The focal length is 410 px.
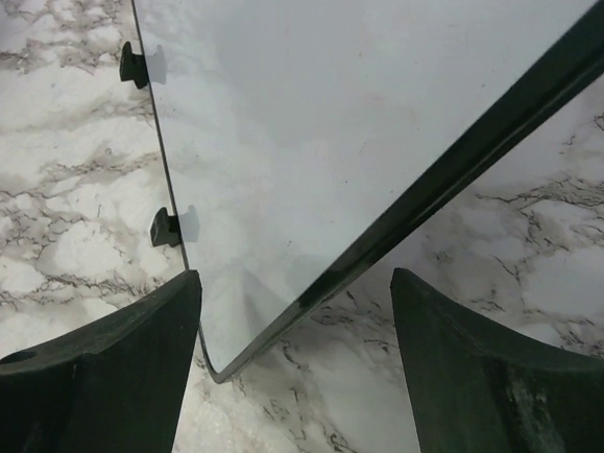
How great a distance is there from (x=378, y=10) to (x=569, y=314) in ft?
0.63

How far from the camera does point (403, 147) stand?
78mm

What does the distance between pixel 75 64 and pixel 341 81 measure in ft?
1.27

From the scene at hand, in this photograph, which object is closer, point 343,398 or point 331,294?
point 331,294

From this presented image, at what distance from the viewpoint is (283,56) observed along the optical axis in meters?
0.12

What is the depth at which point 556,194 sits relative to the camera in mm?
220

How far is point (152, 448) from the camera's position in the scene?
0.10m

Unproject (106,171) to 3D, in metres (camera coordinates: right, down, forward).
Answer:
(-0.157, -0.044, 0.332)

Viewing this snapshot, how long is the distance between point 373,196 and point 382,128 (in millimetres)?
14

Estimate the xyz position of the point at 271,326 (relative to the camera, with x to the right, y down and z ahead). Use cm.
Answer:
(-1.0, 3.5, 14.3)

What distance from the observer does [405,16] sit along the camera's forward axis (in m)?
0.08

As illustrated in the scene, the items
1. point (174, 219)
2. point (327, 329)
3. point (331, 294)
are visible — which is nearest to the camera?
point (331, 294)

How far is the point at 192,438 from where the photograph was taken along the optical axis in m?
0.24

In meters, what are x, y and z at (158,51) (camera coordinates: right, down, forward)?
(-0.098, -0.119, 0.279)

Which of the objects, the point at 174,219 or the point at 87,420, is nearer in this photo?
the point at 87,420

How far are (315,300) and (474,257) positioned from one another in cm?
14.2

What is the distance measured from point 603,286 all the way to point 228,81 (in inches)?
8.05

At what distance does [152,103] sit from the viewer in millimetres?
336

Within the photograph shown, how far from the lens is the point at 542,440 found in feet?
0.18

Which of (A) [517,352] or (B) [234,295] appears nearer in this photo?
(A) [517,352]

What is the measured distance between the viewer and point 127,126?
0.34 m

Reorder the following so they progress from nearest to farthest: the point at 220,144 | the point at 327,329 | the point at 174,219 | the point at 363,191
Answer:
the point at 363,191
the point at 220,144
the point at 327,329
the point at 174,219

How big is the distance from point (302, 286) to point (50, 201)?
307mm
